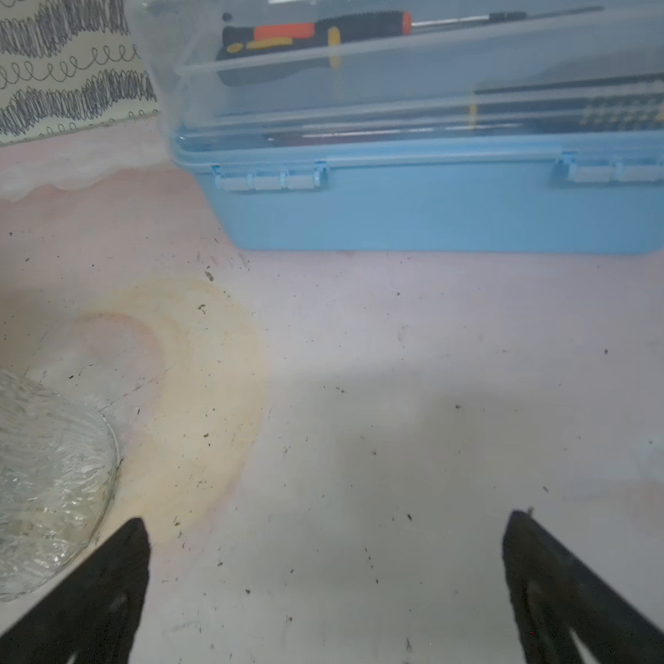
> How much space is there between your fingertips and the screwdriver at (346, 29)? [centimeters] Digits only.
19.4
